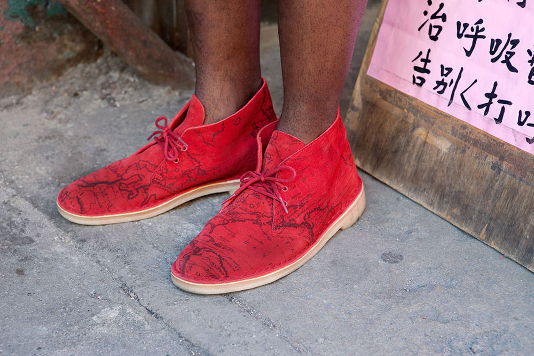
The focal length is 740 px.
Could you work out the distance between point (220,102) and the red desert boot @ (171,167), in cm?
11 centimeters

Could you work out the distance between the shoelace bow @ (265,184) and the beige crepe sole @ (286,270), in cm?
11 centimeters

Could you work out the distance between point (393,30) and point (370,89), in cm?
10 centimeters

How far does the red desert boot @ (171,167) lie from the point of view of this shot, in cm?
101 centimeters

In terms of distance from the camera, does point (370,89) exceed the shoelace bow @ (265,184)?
yep

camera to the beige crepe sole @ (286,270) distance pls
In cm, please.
93 centimeters

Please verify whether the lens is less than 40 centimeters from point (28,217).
nope

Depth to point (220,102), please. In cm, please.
102 centimeters

